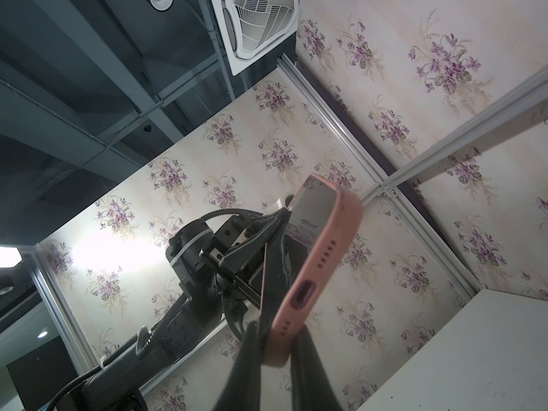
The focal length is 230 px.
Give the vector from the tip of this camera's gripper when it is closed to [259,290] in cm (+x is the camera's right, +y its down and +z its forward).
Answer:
(-1.4, 3.1, 14.0)

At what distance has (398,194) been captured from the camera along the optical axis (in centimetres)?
73.0

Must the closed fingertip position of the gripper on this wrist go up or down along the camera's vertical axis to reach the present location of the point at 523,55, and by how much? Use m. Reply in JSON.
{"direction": "up", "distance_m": 0.267}

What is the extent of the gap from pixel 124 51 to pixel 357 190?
261.9 centimetres

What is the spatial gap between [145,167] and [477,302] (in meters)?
1.077

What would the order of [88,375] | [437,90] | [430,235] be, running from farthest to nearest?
[430,235] > [437,90] > [88,375]

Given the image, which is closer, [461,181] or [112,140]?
[461,181]

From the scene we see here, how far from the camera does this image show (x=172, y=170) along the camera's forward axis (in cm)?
80.1

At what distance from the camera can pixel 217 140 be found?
82.0 cm

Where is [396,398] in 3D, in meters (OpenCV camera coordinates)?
(0.293, 0.433, 0.554)

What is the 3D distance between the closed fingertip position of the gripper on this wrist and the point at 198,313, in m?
0.253

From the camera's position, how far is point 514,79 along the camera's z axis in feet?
1.235

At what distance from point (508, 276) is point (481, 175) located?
266 millimetres

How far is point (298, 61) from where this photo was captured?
2.888ft

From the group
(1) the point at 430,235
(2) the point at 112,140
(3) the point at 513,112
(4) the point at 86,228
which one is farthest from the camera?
(2) the point at 112,140

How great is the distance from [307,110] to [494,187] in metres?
0.564

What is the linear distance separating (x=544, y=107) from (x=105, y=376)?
794mm

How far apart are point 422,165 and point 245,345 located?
600 mm

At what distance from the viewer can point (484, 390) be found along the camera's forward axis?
1.432 ft

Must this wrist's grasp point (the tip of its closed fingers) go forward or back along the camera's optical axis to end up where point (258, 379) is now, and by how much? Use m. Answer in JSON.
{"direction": "back", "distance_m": 0.027}

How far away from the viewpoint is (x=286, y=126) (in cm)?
82.3

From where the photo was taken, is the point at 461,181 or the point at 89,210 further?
the point at 89,210

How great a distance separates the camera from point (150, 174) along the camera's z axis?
0.799m

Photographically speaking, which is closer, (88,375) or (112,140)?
(88,375)

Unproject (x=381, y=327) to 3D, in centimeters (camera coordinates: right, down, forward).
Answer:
(32.6, 34.7, 70.3)

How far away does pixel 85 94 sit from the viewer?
232.0cm

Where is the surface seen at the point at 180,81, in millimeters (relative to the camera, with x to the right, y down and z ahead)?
(-1011, -1258, 2494)
